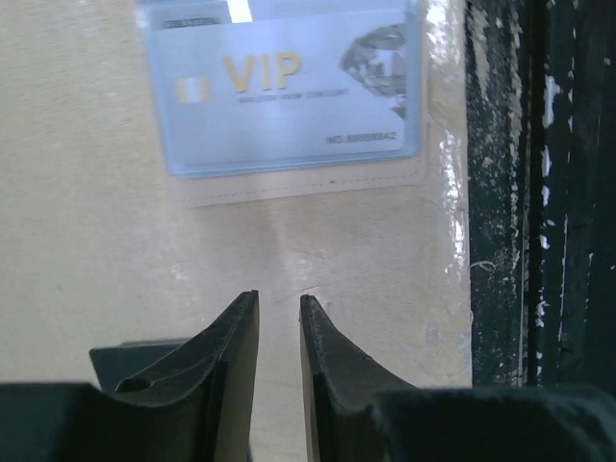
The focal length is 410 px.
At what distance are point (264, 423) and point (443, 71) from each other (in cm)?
18.5

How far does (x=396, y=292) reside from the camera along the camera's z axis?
0.614 feet

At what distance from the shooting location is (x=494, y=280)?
0.187 m

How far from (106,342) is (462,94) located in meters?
0.192

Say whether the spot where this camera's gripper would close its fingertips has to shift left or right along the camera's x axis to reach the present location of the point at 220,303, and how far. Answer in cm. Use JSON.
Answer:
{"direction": "left", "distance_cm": 2.9}

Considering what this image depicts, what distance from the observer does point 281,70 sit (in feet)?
0.502

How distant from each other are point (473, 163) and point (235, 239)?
106 mm

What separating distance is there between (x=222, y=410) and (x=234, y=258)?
0.372 feet

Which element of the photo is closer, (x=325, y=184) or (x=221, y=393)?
(x=221, y=393)

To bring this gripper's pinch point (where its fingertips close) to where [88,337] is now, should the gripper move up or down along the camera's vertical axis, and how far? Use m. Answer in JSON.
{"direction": "down", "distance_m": 0.026}

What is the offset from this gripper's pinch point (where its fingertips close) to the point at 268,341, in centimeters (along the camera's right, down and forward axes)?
(-0.8, 2.7, 4.8)

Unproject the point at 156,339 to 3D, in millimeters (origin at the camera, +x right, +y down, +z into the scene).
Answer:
(-73, 52, 195)

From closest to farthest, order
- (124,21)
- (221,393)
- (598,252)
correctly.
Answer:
(221,393) < (124,21) < (598,252)

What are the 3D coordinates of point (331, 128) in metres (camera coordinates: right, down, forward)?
(0.009, -0.040, 0.161)

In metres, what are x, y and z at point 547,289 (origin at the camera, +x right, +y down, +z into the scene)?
(0.105, 0.026, 0.183)

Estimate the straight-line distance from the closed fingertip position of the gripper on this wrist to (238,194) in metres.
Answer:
0.050

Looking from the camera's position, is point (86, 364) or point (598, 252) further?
point (86, 364)

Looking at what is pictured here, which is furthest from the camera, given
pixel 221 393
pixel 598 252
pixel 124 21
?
pixel 598 252

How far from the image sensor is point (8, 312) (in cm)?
19.0

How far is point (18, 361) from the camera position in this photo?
200mm

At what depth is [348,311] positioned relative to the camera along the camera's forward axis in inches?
7.50

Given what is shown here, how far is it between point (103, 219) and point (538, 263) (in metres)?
0.188

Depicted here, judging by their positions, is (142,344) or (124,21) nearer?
(124,21)

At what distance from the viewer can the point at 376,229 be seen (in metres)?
0.177

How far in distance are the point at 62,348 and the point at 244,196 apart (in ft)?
0.397

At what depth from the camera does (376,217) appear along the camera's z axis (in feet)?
0.573

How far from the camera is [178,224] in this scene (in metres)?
0.175
